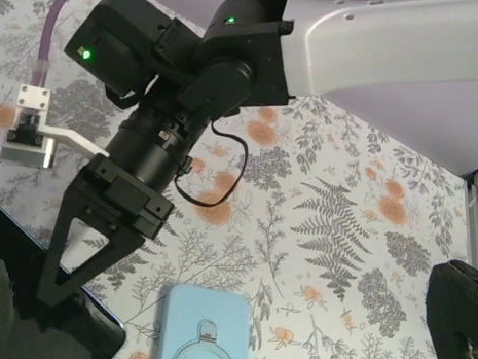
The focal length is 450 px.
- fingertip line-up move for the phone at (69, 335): left 11 centimeters, then down 20 centimeters
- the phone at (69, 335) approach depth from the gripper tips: 15 centimeters
